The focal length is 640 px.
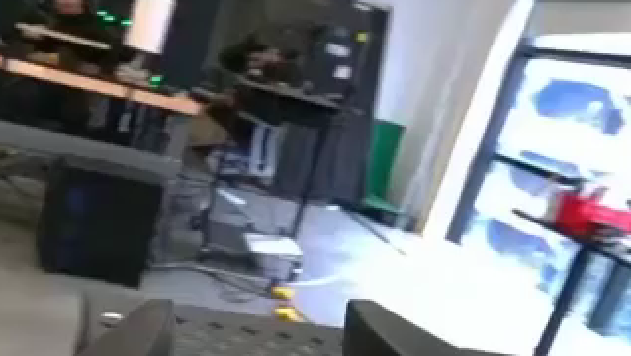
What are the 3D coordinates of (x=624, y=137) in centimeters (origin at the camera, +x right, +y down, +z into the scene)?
(165.4, -21.2, 387.7)

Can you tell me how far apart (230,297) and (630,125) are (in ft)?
7.936

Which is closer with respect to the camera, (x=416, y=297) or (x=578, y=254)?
(x=578, y=254)

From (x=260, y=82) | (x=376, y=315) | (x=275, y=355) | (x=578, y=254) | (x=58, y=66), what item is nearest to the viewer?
(x=376, y=315)

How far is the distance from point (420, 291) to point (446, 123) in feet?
4.990

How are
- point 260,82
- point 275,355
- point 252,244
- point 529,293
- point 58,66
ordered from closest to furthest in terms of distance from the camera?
point 275,355 < point 58,66 < point 260,82 < point 252,244 < point 529,293

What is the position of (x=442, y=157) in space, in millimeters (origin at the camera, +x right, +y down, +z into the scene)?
(881, -142, 4886)

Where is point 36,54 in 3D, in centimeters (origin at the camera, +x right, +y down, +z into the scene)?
(-121.3, -54.5, 266.0)

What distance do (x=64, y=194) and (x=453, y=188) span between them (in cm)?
307.2

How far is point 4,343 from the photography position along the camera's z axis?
196.8cm

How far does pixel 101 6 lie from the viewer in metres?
2.864

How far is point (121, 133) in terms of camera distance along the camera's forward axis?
9.534ft

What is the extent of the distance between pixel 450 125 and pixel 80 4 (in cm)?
291.8

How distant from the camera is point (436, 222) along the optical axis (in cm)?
488.2

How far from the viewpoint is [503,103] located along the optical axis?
476.7 centimetres

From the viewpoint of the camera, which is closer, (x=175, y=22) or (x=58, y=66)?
(x=58, y=66)

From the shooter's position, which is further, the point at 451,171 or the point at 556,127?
the point at 451,171

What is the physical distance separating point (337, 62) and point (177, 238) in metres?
1.251

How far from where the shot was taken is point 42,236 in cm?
259.2

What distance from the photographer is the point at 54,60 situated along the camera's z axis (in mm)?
2677

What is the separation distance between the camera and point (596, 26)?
13.804ft

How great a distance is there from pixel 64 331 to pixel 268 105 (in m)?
1.658

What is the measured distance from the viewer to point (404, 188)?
496.5cm
